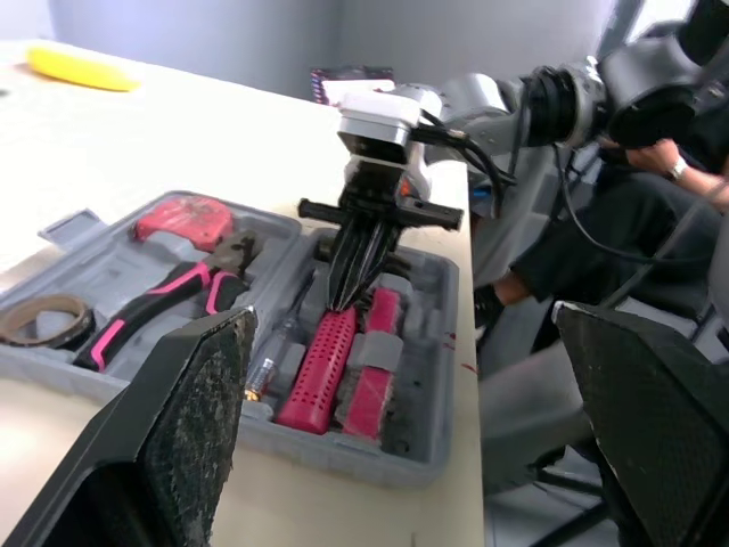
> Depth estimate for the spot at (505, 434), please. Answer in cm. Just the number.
40.7
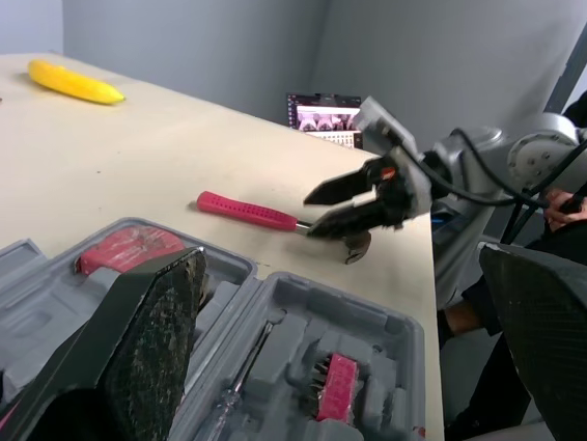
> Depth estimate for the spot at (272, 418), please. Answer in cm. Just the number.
20.8
